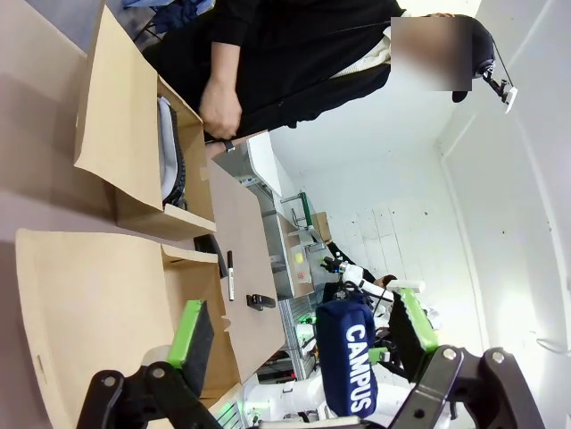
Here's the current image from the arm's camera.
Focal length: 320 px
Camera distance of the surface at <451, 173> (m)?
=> ~3.11 m
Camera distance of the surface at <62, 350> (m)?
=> ~0.20 m
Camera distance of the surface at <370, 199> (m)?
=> ~3.35 m
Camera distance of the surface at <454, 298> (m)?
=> ~2.95 m
